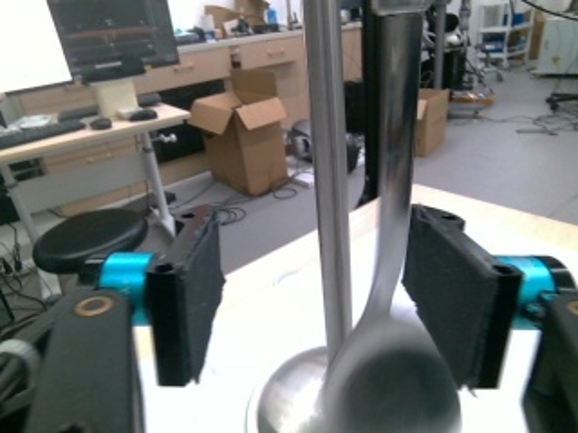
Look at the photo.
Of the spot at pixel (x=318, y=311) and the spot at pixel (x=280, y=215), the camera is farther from the spot at pixel (x=280, y=215).
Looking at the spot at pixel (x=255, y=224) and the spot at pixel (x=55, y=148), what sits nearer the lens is the spot at pixel (x=55, y=148).
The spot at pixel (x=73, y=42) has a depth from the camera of 1.48 m.
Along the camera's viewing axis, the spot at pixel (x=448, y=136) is 2.90 m out.
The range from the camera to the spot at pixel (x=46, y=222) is 2.00 m.
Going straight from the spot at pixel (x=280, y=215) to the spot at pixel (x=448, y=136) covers 1.60 m.
